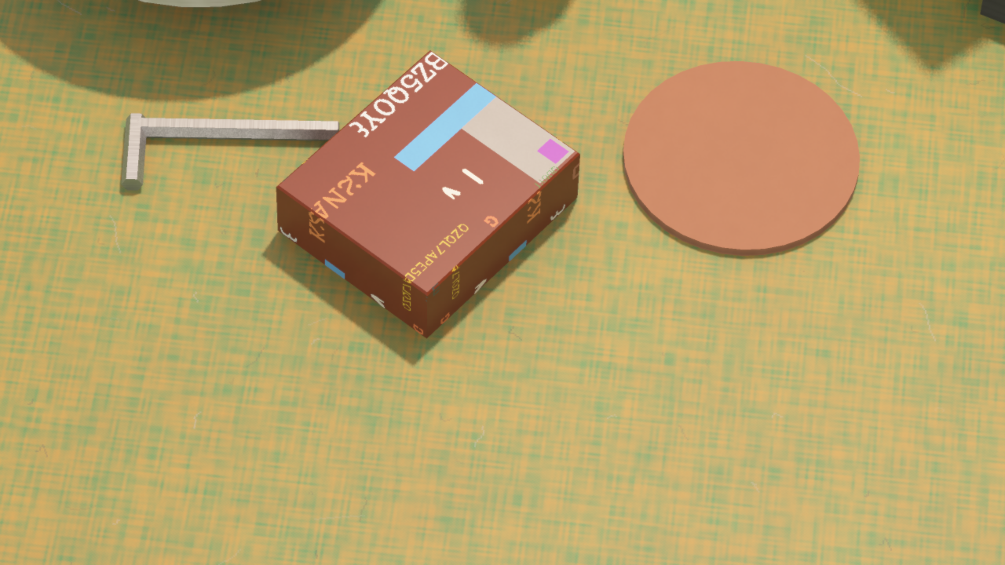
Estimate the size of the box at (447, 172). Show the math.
True span ≈ 9.2 cm
Endpoints: (339, 274), (515, 109)
Apparent span = √((515 - 339)² + (274 - 109)²) = 241 px
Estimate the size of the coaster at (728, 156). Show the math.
True span ≈ 8.9 cm
Endpoints: (624, 146), (858, 170)
Apparent span = √((858 - 624)² + (170 - 146)²) = 235 px
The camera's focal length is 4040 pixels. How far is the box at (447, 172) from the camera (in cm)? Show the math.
Depth = focal length · true span / apparent span = 4040 · 9.2 / 241 = 154.2 cm
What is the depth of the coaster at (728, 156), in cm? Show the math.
Depth = focal length · true span / apparent span = 4040 · 8.9 / 235 = 153.0 cm
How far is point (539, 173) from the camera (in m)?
1.500
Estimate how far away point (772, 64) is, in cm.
156.9
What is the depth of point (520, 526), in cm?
144.5
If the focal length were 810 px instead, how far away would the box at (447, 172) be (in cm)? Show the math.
Depth = focal length · true span / apparent span = 810 · 9.2 / 241 = 30.9 cm
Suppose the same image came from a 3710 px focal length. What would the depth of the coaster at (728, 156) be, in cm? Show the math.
Depth = focal length · true span / apparent span = 3710 · 8.9 / 235 = 140.5 cm
